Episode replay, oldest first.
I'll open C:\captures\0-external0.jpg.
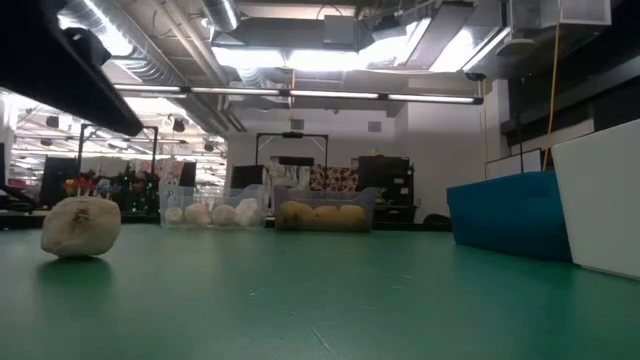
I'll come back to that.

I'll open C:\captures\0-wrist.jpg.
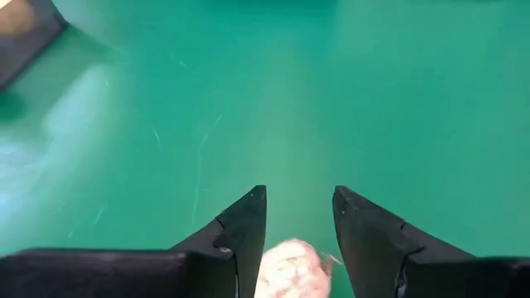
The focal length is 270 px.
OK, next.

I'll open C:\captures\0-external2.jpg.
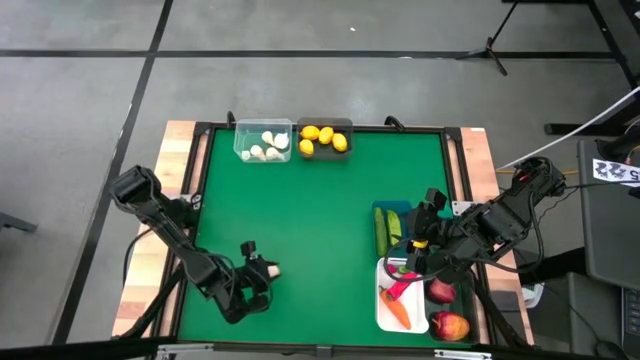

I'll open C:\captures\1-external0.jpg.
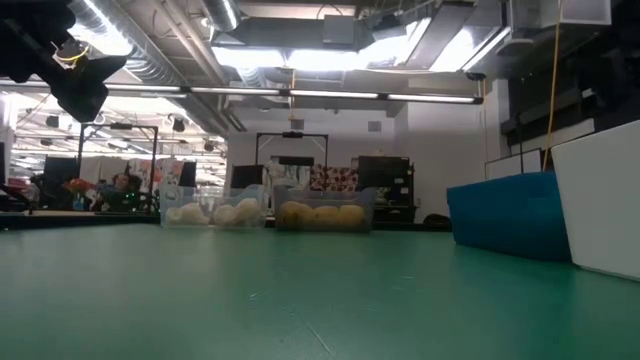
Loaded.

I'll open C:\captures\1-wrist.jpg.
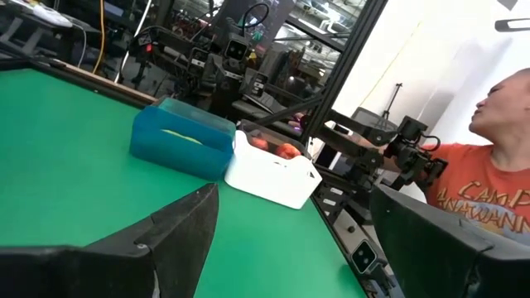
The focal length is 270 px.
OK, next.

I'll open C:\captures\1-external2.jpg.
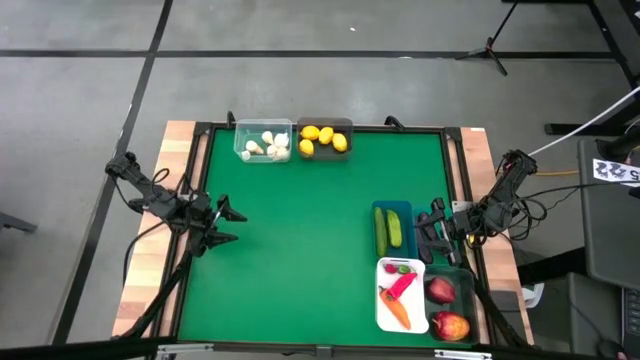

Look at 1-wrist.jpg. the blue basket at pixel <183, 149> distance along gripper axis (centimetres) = 34.9
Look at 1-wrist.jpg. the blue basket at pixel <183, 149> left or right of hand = left
